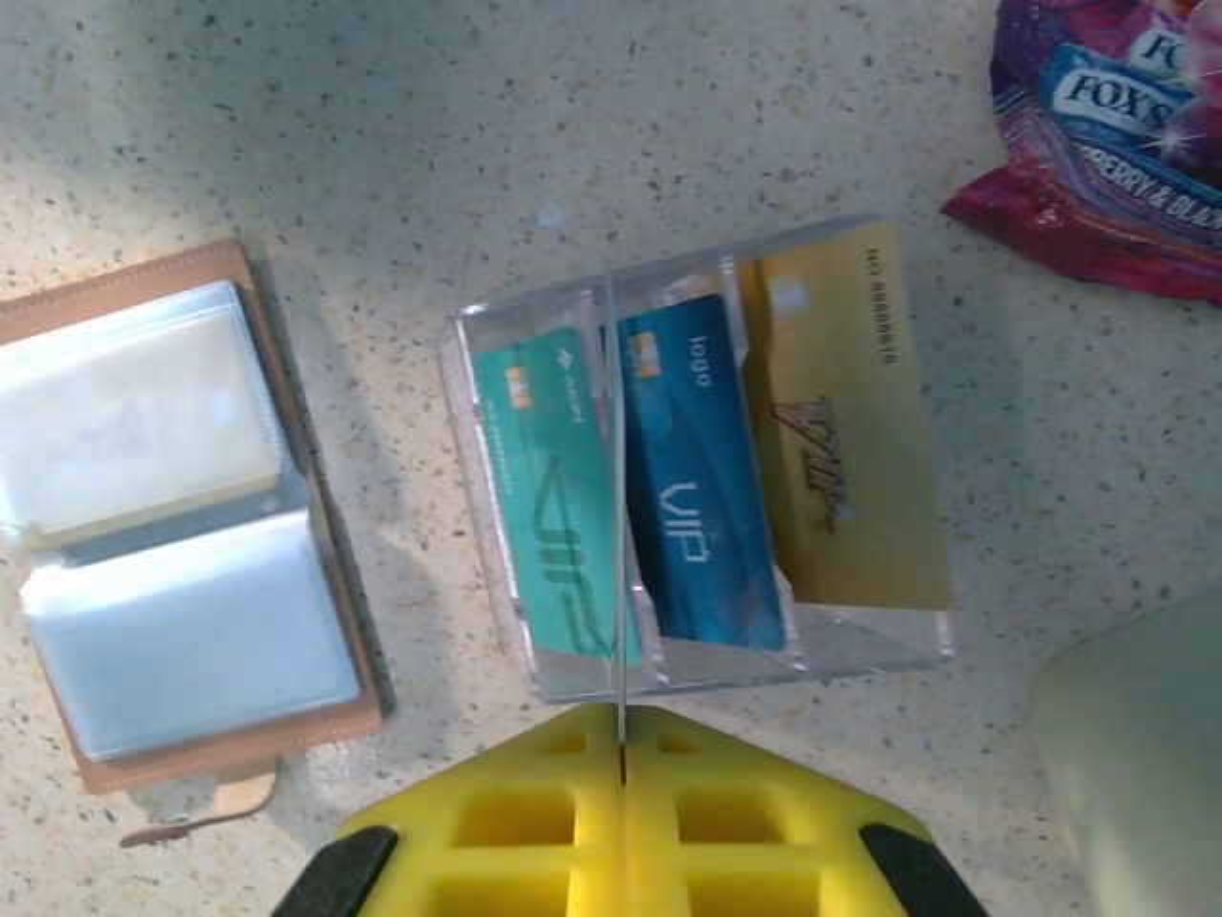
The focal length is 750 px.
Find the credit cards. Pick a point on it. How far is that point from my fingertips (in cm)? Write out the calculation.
Where the fingertips would meet: pixel (624, 744), depth ~ 9.3 cm
Credit cards: pixel (697, 480), depth ~ 18.4 cm
Ahead = object depth - fingertip depth = 18.4 - 9.3 = 9.1 cm
Right of the fingertips ~ 1.9 cm
Down from the fingertips ~ -3.1 cm
Distance = sqrt(ahead**2 + right**2 + down**2) = sqrt(9.1**2 + 1.9**2 + (-3.1)**2) = 9.8 cm
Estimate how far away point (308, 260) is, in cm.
22.8
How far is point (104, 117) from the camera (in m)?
0.226
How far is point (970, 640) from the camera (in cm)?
23.0
